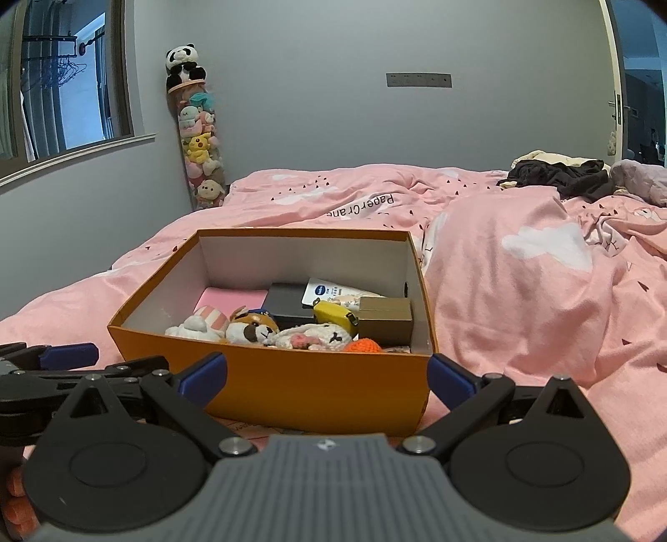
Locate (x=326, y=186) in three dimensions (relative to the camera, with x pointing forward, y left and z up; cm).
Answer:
(88.4, 0.7, 26.7)

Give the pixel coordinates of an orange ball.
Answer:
(363,346)

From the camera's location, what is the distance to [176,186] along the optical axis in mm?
1828

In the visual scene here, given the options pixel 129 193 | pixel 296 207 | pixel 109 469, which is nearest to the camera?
pixel 109 469

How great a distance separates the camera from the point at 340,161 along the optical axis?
75.89 inches

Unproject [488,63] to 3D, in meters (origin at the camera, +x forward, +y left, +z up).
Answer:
(1.458, -1.033, 1.384)

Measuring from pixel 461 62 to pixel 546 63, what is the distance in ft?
2.088

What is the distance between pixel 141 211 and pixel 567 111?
9.213ft

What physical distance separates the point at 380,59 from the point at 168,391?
2.105m

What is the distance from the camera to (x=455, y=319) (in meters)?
0.305

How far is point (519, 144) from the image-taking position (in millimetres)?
1650

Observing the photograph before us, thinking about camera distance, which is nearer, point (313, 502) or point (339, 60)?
point (313, 502)

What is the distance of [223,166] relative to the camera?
2.002m

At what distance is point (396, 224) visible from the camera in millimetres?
583

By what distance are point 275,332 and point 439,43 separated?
2068 millimetres

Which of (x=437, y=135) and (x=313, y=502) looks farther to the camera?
(x=437, y=135)

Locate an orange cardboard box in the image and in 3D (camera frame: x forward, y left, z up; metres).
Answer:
(292, 388), at (0.240, 0.029, -0.088)

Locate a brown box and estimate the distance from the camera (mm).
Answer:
[386, 319], 326 mm

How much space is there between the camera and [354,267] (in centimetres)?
41.4

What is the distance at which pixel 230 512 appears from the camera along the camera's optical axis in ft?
0.118
